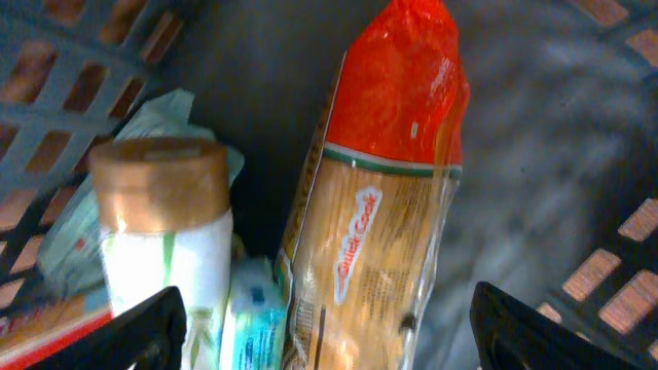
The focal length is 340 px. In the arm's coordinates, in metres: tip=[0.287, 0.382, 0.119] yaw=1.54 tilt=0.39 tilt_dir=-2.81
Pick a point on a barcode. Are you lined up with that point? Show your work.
Barcode: pixel (306, 319)
Where the gripper would land: (341, 262)
Gap right in the image ≈ -0.014 m
Gap up in the image ≈ -0.025 m
Image right, in the arm's axes = (cos(yaw), sin(yaw)) = (cos(1.54), sin(1.54)) = (0.031, 1.000)
Image up, in the arm's axes = (-sin(yaw), cos(yaw)) = (-1.000, 0.031)
Move = gap right × image right + gap up × image up = -0.014 × (0.031, 1.000) + (-0.025) × (-1.000, 0.031) = (0.025, -0.015) m
Target = tip + move = (0.287, 0.382) + (0.025, -0.015) = (0.312, 0.367) m
Distance to move = √(0.025² + (-0.015)²) = 0.029 m
Lined up (within 0.02 m)? 0.029 ≥ 0.02, so no
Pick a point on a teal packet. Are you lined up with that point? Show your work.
Teal packet: pixel (252, 324)
Where the gripper would land: (341, 262)
Gap right in the image ≈ -0.034 m
Gap up in the image ≈ -0.025 m
Image right, in the arm's axes = (cos(yaw), sin(yaw)) = (cos(1.54), sin(1.54)) = (0.031, 1.000)
Image up, in the arm's axes = (-sin(yaw), cos(yaw)) = (-1.000, 0.031)
Move = gap right × image right + gap up × image up = -0.034 × (0.031, 1.000) + (-0.025) × (-1.000, 0.031) = (0.024, -0.035) m
Target = tip + move = (0.287, 0.382) + (0.024, -0.035) = (0.311, 0.347) m
Distance to move = √(0.024² + (-0.035)²) = 0.042 m
Lined up (within 0.02 m)? 0.042 ≥ 0.02, so no
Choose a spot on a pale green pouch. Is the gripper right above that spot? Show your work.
Pale green pouch: pixel (169, 117)
Where the gripper would land: (341, 262)
Gap right in the image ≈ -0.099 m
Gap up in the image ≈ 0.062 m
Image right, in the arm's axes = (cos(yaw), sin(yaw)) = (cos(1.54), sin(1.54)) = (0.031, 1.000)
Image up, in the arm's axes = (-sin(yaw), cos(yaw)) = (-1.000, 0.031)
Move = gap right × image right + gap up × image up = -0.099 × (0.031, 1.000) + 0.062 × (-1.000, 0.031) = (-0.065, -0.097) m
Target = tip + move = (0.287, 0.382) + (-0.065, -0.097) = (0.222, 0.285) m
Distance to move = √((-0.065)² + (-0.097)²) = 0.117 m
Lined up (within 0.02 m)? 0.117 ≥ 0.02, so no
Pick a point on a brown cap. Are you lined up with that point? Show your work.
Brown cap: pixel (165, 226)
Where the gripper would land: (341, 262)
Gap right in the image ≈ -0.060 m
Gap up in the image ≈ 0.017 m
Image right, in the arm's axes = (cos(yaw), sin(yaw)) = (cos(1.54), sin(1.54)) = (0.031, 1.000)
Image up, in the arm's axes = (-sin(yaw), cos(yaw)) = (-1.000, 0.031)
Move = gap right × image right + gap up × image up = -0.060 × (0.031, 1.000) + 0.017 × (-1.000, 0.031) = (-0.019, -0.059) m
Target = tip + move = (0.287, 0.382) + (-0.019, -0.059) = (0.268, 0.323) m
Distance to move = √((-0.019)² + (-0.059)²) = 0.062 m
Lined up (within 0.02 m)? 0.062 ≥ 0.02, so no
